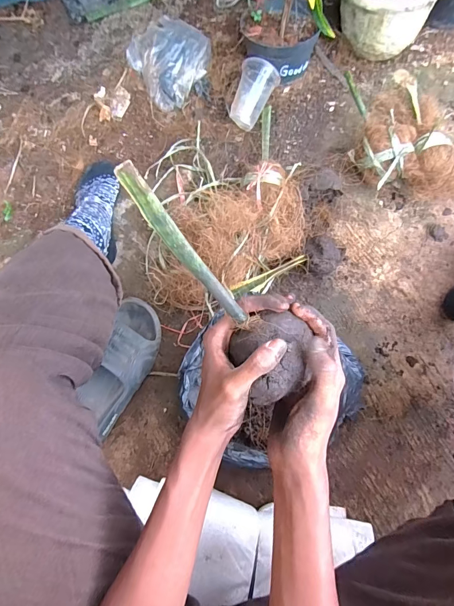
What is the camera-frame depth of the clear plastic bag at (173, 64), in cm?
80.9
